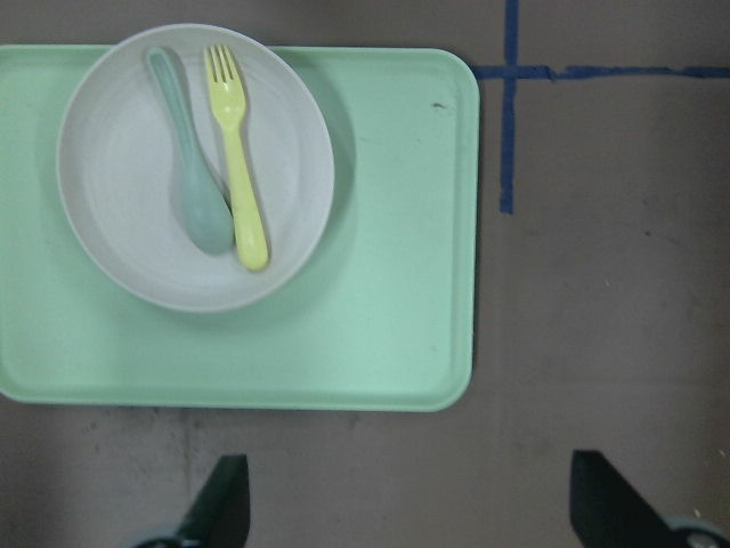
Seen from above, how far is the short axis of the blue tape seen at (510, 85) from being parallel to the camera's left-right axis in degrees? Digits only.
1
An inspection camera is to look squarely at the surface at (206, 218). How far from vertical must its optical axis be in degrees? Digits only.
4
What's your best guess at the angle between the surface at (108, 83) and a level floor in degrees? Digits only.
57
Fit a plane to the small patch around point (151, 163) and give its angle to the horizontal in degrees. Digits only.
1
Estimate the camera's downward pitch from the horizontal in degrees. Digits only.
85
